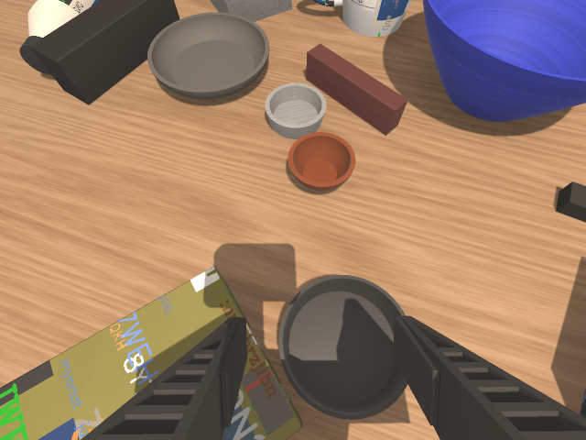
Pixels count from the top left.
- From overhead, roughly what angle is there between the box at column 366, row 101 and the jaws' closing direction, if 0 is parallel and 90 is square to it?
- 46°
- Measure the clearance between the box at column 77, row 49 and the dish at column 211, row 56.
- 11 millimetres
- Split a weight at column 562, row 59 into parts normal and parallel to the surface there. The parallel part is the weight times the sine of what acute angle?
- 56°
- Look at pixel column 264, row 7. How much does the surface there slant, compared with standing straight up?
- 0°
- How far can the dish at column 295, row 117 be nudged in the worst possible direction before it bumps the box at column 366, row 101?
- 16 millimetres
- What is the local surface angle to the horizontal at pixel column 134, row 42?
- 90°
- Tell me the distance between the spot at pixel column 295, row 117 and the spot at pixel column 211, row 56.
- 115 millimetres
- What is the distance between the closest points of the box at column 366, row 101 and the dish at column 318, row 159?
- 44 millimetres
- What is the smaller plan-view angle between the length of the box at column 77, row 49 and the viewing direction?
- 34°
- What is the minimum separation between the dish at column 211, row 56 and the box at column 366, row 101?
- 35 millimetres
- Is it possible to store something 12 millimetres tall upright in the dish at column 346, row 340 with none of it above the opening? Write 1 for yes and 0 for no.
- 1
